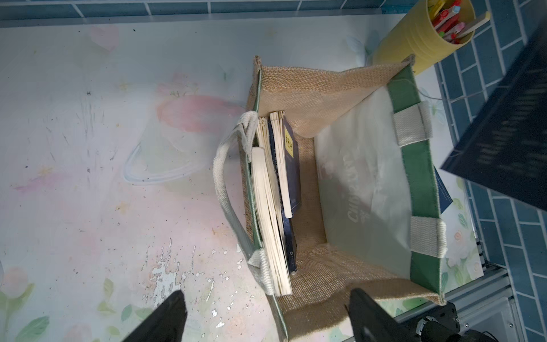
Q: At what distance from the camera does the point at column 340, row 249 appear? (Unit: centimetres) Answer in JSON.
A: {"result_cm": 34.8}
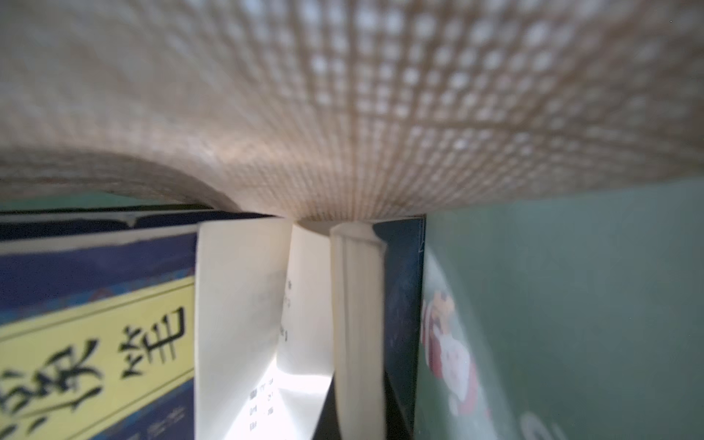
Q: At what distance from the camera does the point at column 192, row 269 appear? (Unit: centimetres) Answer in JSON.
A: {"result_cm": 9.0}
